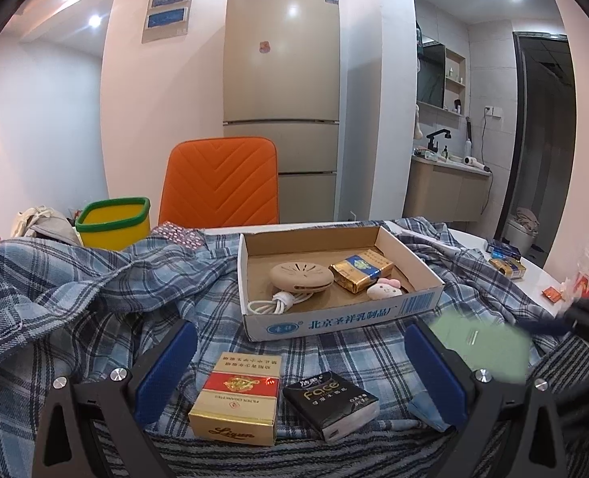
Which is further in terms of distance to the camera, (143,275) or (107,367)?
(143,275)

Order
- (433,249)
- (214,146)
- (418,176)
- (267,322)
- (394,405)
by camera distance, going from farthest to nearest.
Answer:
1. (418,176)
2. (214,146)
3. (433,249)
4. (267,322)
5. (394,405)

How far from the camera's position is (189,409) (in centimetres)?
15.7

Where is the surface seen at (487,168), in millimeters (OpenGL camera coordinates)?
(1466, 562, -1406)

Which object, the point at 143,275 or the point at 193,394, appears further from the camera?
the point at 143,275

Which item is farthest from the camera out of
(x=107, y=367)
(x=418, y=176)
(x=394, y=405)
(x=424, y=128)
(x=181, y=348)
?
(x=424, y=128)

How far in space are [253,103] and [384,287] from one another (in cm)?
95.5

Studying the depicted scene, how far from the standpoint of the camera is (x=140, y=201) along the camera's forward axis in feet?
1.27

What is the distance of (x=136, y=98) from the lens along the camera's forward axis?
116.6 cm

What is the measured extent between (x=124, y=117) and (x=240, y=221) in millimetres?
1344

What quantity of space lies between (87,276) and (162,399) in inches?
6.19

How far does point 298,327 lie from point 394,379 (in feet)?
0.36

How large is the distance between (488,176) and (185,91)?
7.181 ft

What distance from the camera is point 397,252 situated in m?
0.37

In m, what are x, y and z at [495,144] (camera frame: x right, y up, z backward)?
(1.617, 0.797, -1.400)

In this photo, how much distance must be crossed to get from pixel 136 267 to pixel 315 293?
0.22m

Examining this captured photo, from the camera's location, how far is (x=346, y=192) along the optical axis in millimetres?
1659

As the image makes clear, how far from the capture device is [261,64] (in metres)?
0.86

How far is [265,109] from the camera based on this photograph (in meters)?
0.96

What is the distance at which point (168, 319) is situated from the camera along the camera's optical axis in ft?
0.81

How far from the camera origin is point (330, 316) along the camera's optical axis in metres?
0.24

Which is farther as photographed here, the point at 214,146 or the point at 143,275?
the point at 214,146

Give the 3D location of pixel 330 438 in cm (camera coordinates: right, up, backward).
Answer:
(2.2, -12.5, -11.7)
